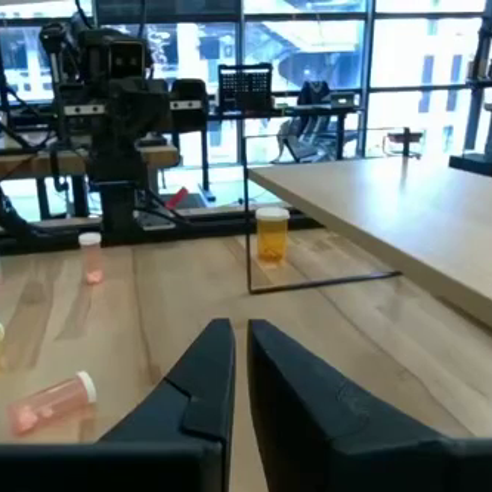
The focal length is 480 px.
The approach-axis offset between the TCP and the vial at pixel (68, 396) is 0.210m.
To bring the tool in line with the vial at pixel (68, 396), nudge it left.
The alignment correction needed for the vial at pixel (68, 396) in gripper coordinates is 0.114m to the left and 0.171m down.
